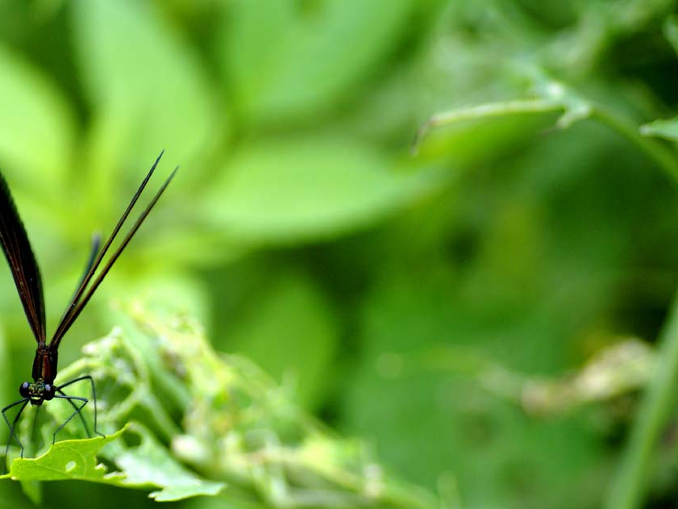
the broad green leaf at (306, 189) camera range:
34 cm
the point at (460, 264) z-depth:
38 cm
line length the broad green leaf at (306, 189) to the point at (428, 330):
6 cm
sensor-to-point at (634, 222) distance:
36 cm
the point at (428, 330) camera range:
36 cm
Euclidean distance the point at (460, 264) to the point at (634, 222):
5 cm
